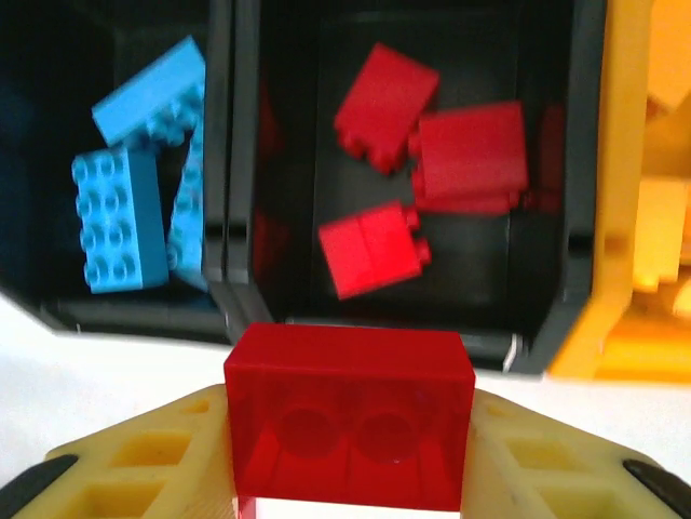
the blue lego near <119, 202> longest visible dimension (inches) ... 2.6
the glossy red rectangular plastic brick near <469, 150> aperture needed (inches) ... 1.6
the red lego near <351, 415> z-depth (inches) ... 3.2
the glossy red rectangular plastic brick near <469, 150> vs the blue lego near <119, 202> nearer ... glossy red rectangular plastic brick
